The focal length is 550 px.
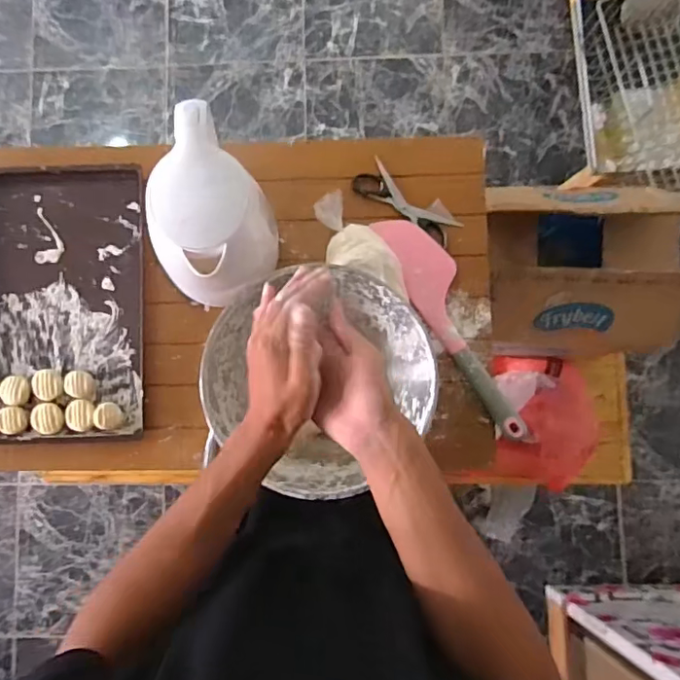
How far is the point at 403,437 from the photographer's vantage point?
46.7cm

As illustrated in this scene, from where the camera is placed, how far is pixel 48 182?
2.310 ft

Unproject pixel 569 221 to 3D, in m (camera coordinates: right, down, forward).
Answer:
(0.373, -0.196, 0.993)

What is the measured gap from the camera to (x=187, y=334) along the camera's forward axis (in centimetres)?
72.2

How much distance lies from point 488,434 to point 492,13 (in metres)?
1.35

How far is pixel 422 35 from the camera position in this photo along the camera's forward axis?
62.47 inches

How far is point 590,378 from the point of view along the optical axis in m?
1.17

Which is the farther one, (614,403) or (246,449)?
(614,403)

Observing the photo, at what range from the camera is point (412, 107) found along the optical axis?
157.3 centimetres

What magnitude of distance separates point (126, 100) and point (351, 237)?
1190 mm

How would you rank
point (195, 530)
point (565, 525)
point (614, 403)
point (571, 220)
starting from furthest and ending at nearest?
point (565, 525) → point (614, 403) → point (571, 220) → point (195, 530)

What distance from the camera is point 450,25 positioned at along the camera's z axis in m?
1.59

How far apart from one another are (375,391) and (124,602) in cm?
26.4

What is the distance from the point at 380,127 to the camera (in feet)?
5.14

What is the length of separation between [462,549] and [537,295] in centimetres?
60.8

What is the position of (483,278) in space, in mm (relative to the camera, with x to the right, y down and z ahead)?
(179, -77, 749)

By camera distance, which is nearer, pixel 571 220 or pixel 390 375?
pixel 390 375

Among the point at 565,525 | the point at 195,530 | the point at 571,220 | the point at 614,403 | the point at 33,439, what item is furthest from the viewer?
the point at 565,525

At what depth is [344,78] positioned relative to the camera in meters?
1.56

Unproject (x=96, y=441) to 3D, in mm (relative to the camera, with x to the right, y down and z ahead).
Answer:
(-321, 134, 685)

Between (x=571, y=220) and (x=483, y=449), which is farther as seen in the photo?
(x=571, y=220)

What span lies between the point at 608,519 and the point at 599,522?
0.02 metres

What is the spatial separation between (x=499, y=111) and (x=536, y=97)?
0.10 m
